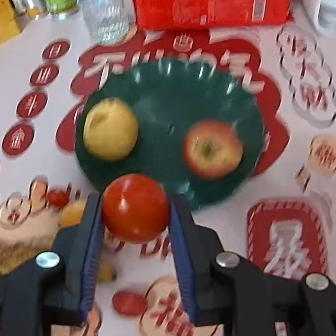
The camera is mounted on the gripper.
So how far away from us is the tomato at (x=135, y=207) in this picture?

10.8 centimeters

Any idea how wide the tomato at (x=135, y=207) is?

2.5 centimeters

